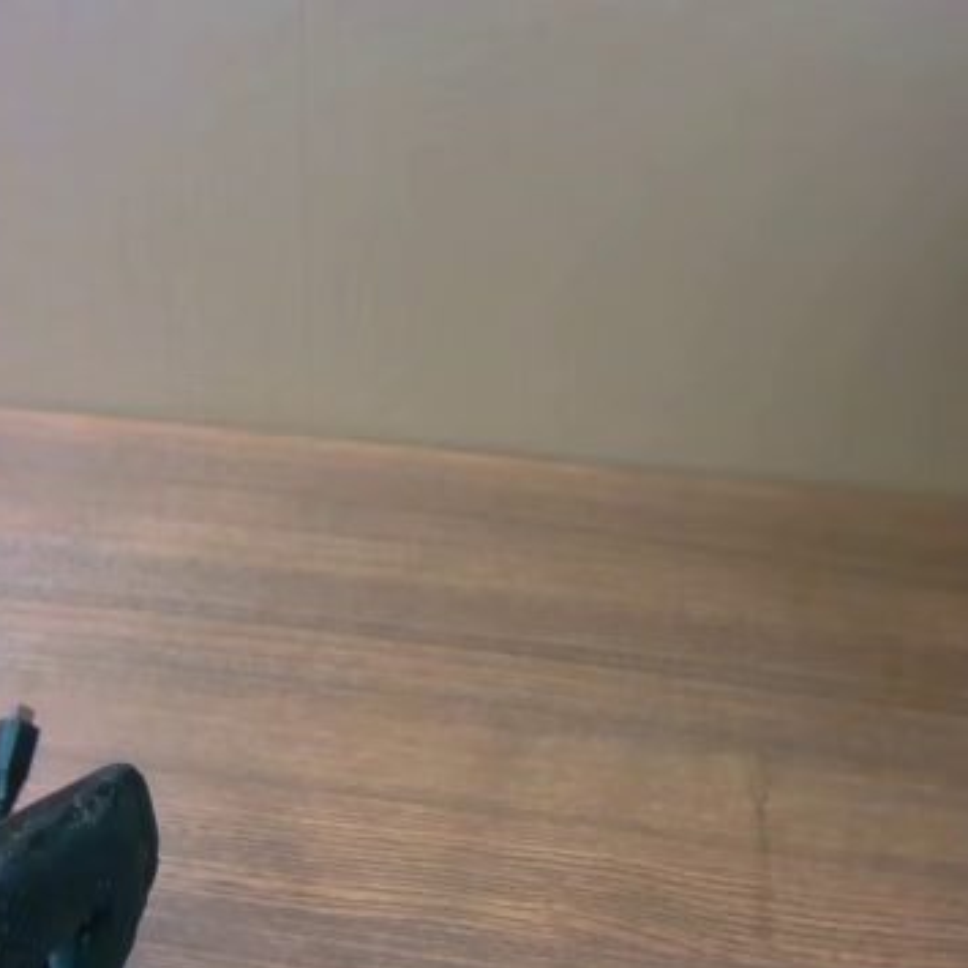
[request] How far past the fingertips, in the pointing direction, is the black connector? Measure in inches. Tell me briefly.
[reply] 7.8 in.
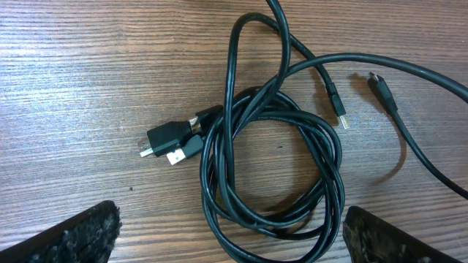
[request] How far past the fingertips, in the pointing direction, is the black connector at column 376, row 82? Measure in inches. Tell me briefly.
[reply] 5.4 in.
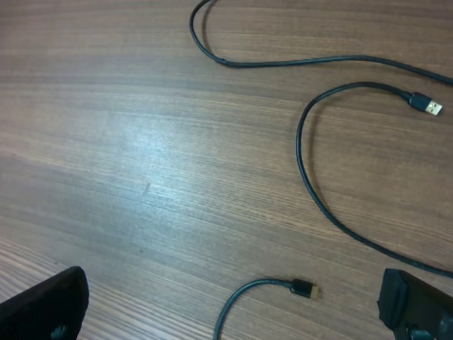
[request] How far past the fingertips, in the pointing direction, is the black connector at column 420, row 101? Measure in inches. Tell me briefly.
[reply] 10.3 in.
